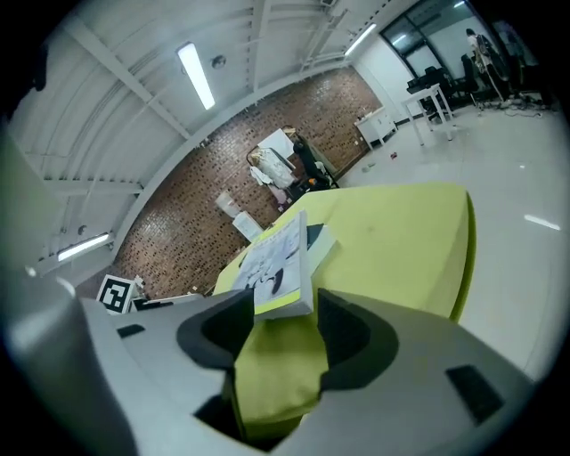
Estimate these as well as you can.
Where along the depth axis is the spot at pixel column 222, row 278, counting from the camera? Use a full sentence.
The camera sees the spot at pixel column 222, row 278 at a depth of 0.55 m.
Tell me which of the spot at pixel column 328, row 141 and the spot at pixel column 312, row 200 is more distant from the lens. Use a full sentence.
In terms of distance to the camera, between the spot at pixel column 328, row 141 and the spot at pixel column 312, row 200 the larger belongs to the spot at pixel column 328, row 141.
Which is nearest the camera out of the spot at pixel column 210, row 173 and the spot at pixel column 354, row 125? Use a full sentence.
Out of the spot at pixel column 210, row 173 and the spot at pixel column 354, row 125, closest to the camera is the spot at pixel column 210, row 173.
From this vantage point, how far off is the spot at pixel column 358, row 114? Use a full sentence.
The camera is separated from the spot at pixel column 358, row 114 by 2.73 m.
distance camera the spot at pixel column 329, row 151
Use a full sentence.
The spot at pixel column 329, row 151 lies at roughly 2.79 m from the camera.
